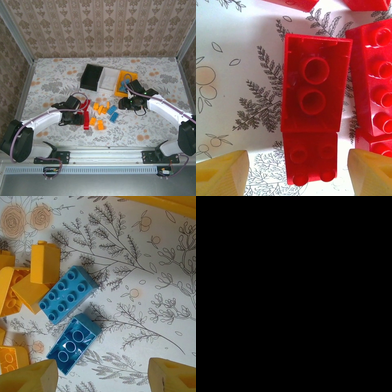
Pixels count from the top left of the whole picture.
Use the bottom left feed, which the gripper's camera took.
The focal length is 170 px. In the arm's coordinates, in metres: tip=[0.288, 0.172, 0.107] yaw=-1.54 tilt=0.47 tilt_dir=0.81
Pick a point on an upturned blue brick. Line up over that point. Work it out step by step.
Upturned blue brick: at (74, 343)
Spot straight below the gripper: (131, 324)
Offset right in the image ≈ -0.058 m
Offset up in the image ≈ -0.018 m
Image right, in the arm's axes = (cos(yaw), sin(yaw)) = (cos(-1.54), sin(-1.54)) = (0.031, -1.000)
Image up, in the arm's axes = (-sin(yaw), cos(yaw)) = (1.000, 0.031)
Move = offset right * image right + offset up * image up = -0.058 * (0.031, -1.000) + (-0.018) * (1.000, 0.031) = (-0.020, 0.057) m
Target = tip + move = (0.288, 0.172) + (-0.020, 0.057) = (0.268, 0.229) m
Length of the move = sqrt((-0.020)^2 + 0.057^2) = 0.060 m
Lined up before moving (within 0.02 m)? 0.060 >= 0.02, so no
